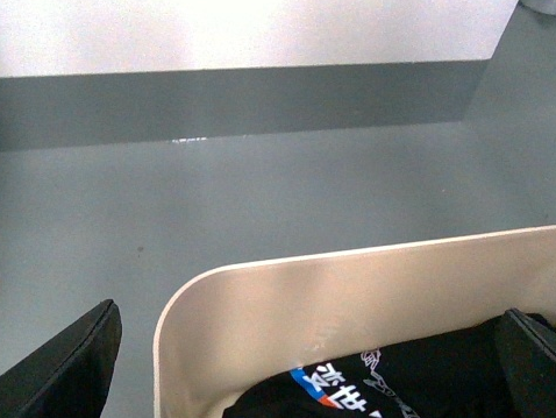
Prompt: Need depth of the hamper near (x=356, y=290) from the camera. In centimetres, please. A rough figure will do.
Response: I'd estimate 33 cm.

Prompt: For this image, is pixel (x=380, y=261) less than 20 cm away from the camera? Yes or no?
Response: no

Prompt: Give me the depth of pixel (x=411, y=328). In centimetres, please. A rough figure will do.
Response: The depth is 40 cm.

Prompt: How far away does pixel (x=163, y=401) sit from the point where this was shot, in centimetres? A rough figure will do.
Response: 23 cm or so.

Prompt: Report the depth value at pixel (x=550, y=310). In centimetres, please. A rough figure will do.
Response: Estimated at 40 cm.

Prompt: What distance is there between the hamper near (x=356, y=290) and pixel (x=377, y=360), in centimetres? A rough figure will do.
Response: It's about 12 cm.

